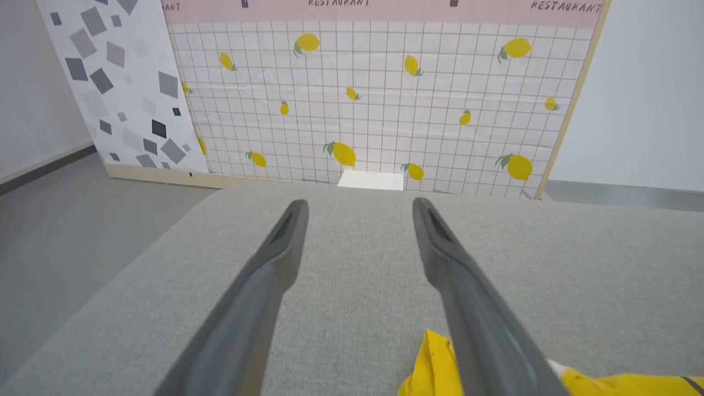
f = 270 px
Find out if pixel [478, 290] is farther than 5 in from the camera No
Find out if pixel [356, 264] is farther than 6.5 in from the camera Yes
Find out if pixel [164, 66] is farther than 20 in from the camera Yes
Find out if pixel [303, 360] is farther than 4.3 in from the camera Yes
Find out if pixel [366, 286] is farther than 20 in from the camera No
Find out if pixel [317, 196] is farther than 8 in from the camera Yes
